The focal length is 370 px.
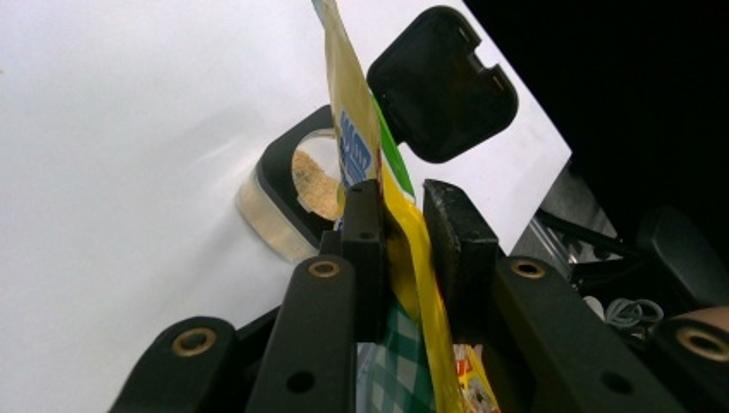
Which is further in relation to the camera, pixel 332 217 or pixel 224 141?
pixel 224 141

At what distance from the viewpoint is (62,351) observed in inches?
8.03

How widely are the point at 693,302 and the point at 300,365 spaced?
0.448m

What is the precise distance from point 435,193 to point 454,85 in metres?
0.119

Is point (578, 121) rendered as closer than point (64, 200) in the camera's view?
No

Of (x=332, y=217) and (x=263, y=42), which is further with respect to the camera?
(x=263, y=42)

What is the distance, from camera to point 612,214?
1402 mm

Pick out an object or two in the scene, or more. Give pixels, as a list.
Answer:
- bag (404, 250)
- small clear jar (286, 202)

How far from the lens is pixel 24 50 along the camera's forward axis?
22.7cm

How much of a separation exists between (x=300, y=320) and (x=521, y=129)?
0.442 metres

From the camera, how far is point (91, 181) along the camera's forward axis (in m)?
0.228

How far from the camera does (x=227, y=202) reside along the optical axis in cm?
26.4

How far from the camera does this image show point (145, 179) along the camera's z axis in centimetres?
24.2

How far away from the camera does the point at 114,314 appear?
219mm

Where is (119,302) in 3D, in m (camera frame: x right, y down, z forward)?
(-0.146, 0.057, 0.221)

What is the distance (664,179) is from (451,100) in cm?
131.9

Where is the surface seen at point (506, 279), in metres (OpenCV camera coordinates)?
(0.027, 0.014, 0.071)

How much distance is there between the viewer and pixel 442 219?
8.9 centimetres
